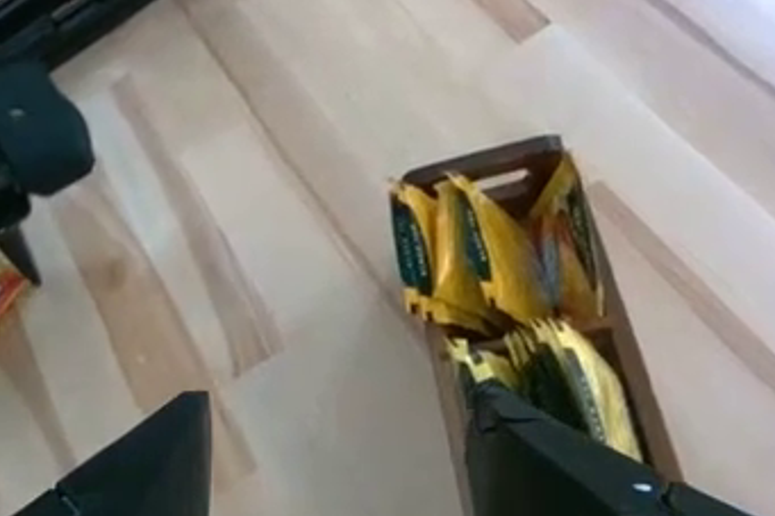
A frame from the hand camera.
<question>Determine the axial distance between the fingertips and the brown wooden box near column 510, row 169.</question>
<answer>21.9 centimetres</answer>
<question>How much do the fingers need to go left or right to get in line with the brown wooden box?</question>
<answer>right: 8.6 centimetres</answer>
